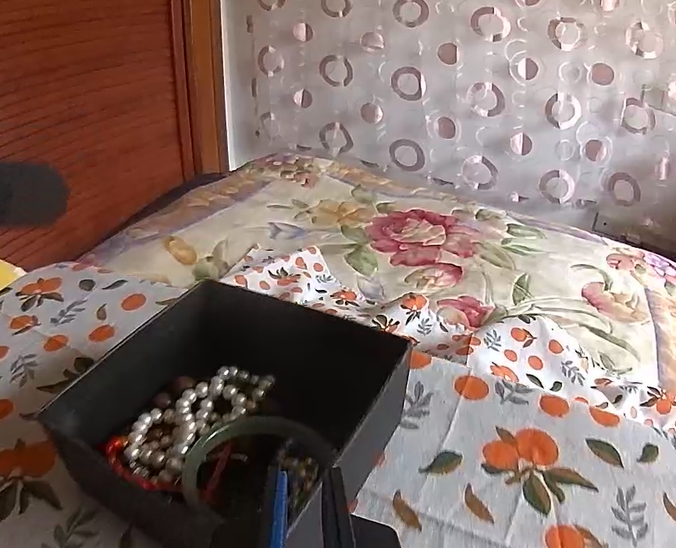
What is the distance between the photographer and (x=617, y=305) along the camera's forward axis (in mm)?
896

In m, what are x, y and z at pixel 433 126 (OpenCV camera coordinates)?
(0.408, -0.640, 1.968)

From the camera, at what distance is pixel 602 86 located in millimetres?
1598

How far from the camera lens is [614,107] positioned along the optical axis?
1.610 metres

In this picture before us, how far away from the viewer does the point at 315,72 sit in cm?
204.6

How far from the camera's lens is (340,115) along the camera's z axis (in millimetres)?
2103

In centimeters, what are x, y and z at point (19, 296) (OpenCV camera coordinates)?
(-28.8, 0.9, 37.1)

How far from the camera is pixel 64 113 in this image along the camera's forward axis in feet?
2.938

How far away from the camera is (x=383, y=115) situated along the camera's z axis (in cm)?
203.0

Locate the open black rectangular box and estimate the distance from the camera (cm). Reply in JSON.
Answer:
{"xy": [344, 378], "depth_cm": 24.0}

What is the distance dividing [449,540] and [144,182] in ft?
3.964

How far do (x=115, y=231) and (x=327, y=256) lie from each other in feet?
1.762

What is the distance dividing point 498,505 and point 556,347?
0.411 meters

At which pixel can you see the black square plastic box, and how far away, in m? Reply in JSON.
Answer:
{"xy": [375, 409], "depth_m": 0.191}

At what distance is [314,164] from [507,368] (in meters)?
1.020

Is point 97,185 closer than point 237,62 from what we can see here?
Yes

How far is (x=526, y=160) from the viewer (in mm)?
1870

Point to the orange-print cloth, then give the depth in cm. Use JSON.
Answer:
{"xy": [578, 503], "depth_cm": 20.4}

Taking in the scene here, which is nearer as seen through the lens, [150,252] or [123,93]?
[150,252]

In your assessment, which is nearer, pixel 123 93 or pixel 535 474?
pixel 535 474
